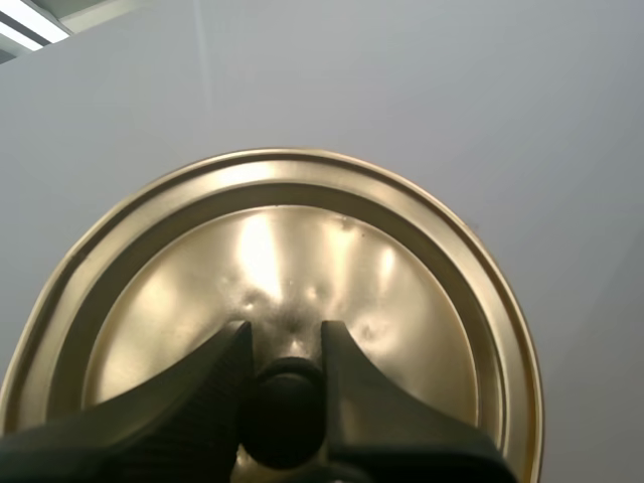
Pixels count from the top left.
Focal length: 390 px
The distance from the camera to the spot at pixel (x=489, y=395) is thirteen centimetres.
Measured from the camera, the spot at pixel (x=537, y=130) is thirty-eight centimetres away.
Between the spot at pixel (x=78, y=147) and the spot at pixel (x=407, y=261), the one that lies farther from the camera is the spot at pixel (x=78, y=147).
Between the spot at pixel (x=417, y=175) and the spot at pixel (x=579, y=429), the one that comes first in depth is the spot at pixel (x=417, y=175).
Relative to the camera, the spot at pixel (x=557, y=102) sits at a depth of thirty-eight centimetres.
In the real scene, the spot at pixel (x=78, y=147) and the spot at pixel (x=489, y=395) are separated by thirty-five centimetres, point to point.
